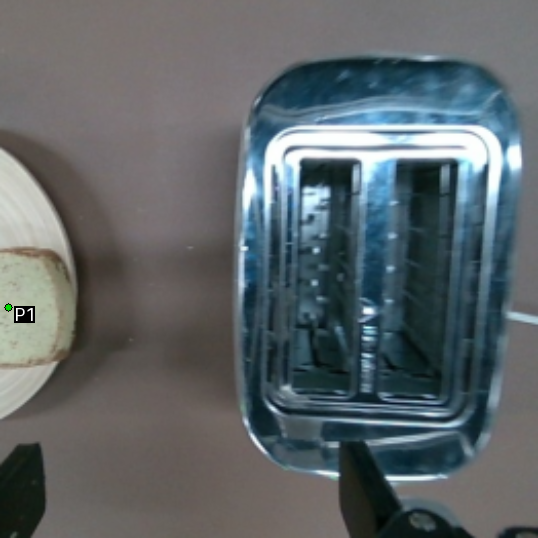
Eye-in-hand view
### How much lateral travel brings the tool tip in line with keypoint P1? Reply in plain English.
I'd say 188 millimetres to the left.

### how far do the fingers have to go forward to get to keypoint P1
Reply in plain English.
Something like 305 millimetres.

